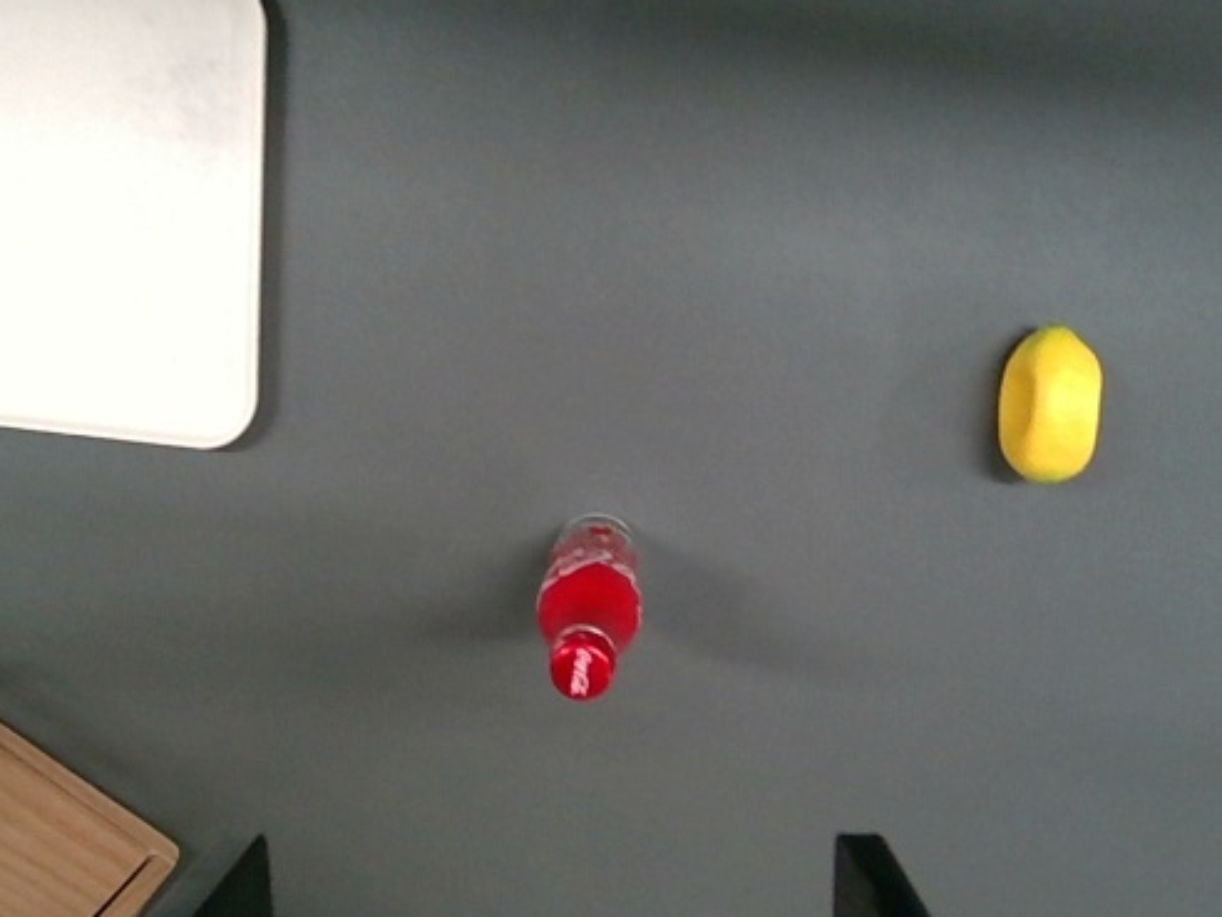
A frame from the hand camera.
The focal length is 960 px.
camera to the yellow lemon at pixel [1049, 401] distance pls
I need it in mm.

~517 mm

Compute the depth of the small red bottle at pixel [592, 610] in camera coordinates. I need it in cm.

~45.2 cm

